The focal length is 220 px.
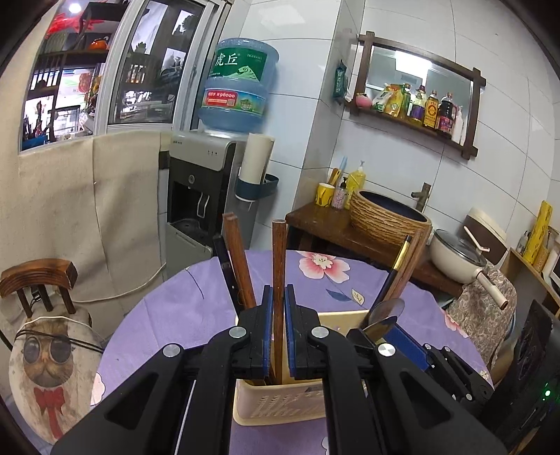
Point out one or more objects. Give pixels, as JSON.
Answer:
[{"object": "wooden chopstick", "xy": [279, 265]}]

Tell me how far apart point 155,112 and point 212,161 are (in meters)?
0.404

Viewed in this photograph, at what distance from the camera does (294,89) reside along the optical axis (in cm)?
72.8

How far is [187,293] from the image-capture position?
0.356 metres

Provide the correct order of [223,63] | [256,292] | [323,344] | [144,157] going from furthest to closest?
1. [144,157]
2. [223,63]
3. [256,292]
4. [323,344]

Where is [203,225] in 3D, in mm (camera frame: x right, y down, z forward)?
(-303, -41, 820)

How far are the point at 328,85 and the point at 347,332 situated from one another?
35.49 inches

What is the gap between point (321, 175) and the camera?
1.093 m

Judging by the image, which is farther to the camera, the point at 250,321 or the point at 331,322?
the point at 331,322

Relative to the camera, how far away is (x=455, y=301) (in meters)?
0.601

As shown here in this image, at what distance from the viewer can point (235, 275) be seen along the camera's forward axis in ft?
0.475

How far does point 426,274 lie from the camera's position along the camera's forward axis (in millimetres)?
645

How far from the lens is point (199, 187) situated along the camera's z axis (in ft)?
2.428

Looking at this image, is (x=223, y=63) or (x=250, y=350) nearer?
(x=250, y=350)

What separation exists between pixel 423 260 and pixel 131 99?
1.349m

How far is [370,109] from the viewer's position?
2.878 ft

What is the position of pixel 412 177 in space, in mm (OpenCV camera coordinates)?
(707, -308, 957)

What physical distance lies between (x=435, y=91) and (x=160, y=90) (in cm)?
131.3
